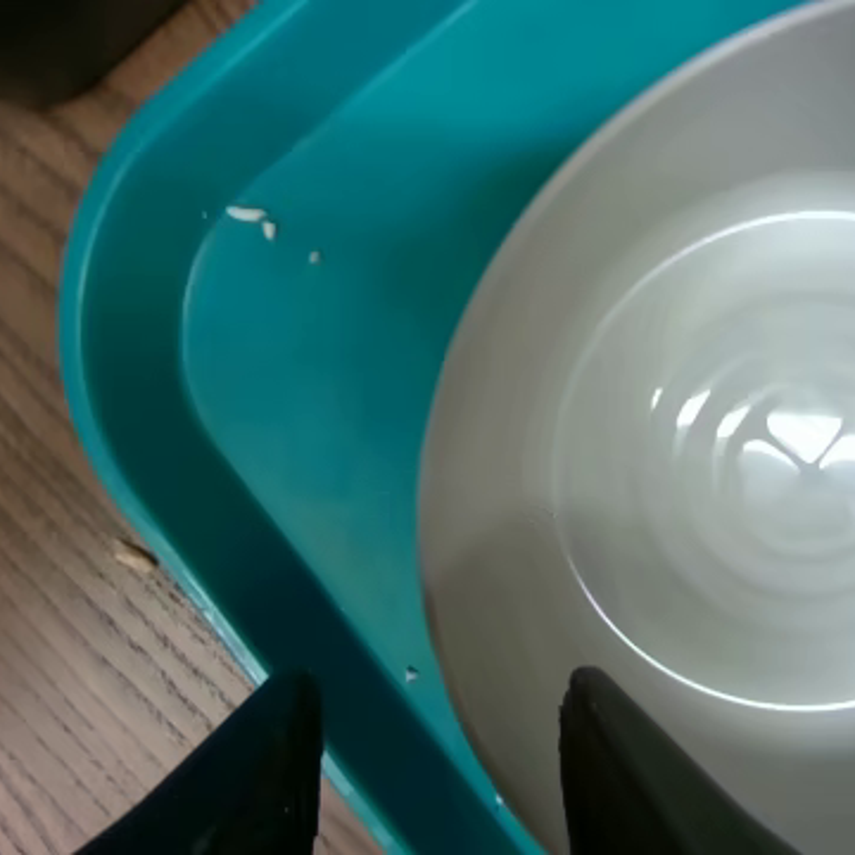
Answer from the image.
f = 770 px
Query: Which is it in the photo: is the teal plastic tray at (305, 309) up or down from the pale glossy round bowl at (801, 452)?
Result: up
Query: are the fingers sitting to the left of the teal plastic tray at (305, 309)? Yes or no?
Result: no
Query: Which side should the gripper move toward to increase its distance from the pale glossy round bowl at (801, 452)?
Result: left
